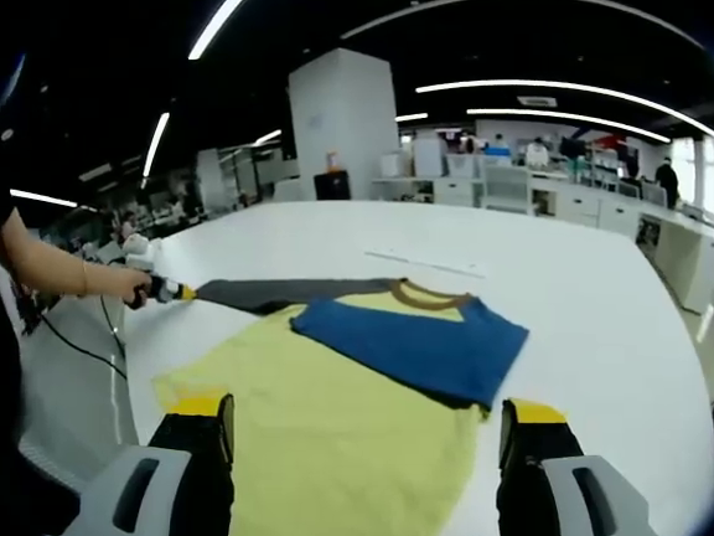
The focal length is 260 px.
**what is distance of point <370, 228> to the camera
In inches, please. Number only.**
33.2

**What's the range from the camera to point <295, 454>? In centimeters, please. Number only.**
18.7

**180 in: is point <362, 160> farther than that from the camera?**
no

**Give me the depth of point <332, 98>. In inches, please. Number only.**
105.8

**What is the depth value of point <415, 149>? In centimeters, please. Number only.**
240.2

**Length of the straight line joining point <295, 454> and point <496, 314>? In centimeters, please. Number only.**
31.1

